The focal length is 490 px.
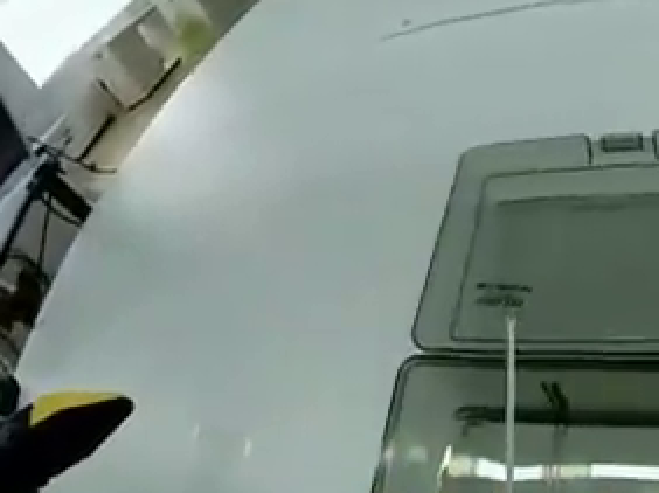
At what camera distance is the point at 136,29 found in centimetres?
429.9

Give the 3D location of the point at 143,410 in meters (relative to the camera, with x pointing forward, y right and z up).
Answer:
(0.348, -0.149, -0.115)

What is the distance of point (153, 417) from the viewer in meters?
0.337

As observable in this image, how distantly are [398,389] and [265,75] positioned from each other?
0.535 m

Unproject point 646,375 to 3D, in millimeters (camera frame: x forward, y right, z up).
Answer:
(141, 108, -44)

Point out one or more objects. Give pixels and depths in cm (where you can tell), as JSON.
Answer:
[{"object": "white desk", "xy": [290, 204], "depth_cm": 38.9}, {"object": "divider", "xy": [508, 435]}]

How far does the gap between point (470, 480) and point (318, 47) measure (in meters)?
0.539

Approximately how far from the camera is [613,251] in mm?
181

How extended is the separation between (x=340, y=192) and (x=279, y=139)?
0.143 m

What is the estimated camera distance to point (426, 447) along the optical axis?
0.615 feet

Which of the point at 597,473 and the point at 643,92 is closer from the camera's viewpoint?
the point at 597,473

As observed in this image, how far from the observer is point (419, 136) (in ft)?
1.165

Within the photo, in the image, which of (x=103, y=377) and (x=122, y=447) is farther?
(x=103, y=377)

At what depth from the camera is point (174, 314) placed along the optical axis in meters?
0.395

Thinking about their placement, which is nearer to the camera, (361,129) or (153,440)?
(153,440)

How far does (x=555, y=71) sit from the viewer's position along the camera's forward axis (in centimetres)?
32.6

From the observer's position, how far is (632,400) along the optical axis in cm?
15.7

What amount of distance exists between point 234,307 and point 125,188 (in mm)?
425
